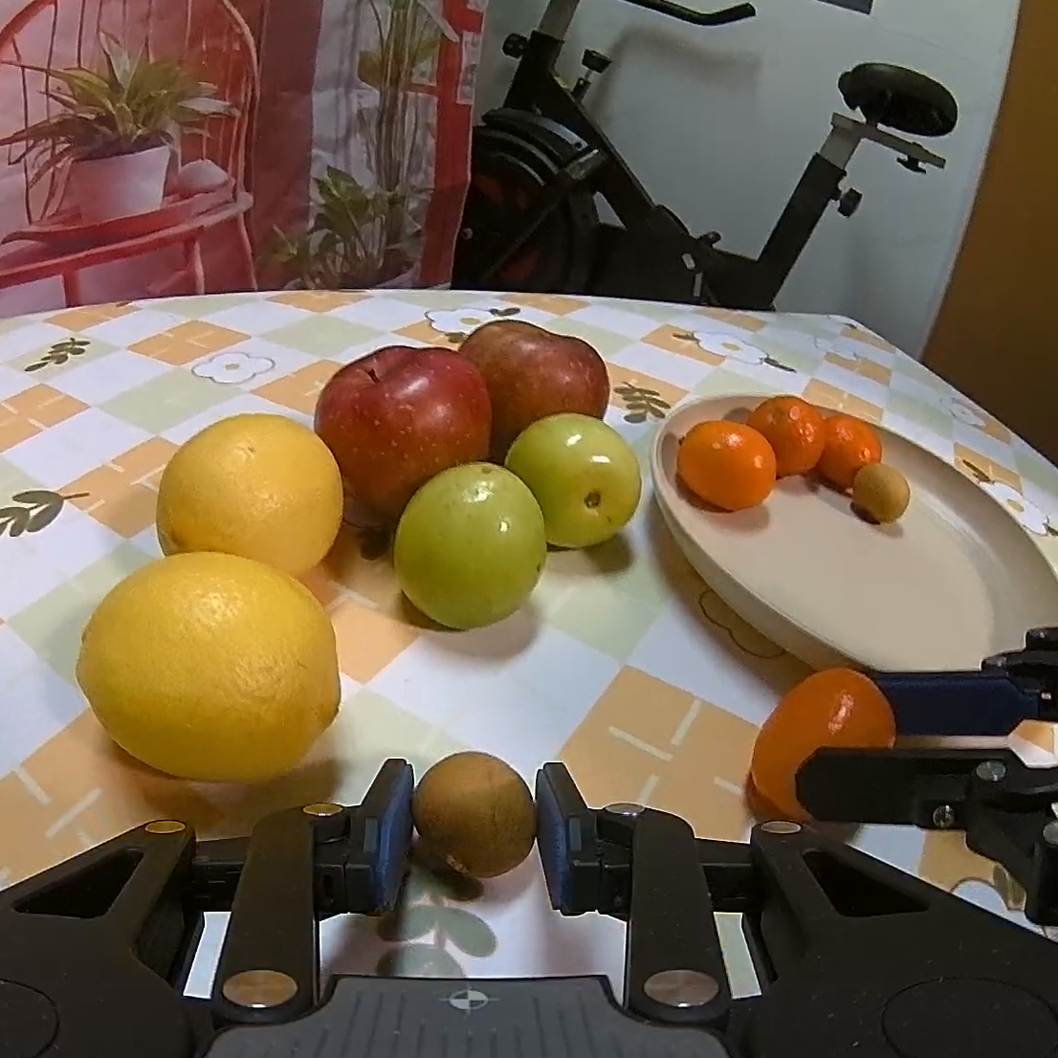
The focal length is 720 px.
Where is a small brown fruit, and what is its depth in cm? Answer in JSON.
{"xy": [475, 826], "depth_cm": 14.5}
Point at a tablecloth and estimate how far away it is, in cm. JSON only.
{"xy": [7, 498], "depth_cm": 25.0}
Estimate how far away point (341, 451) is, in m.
0.227
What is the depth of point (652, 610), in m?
0.240
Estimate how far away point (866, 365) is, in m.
0.482
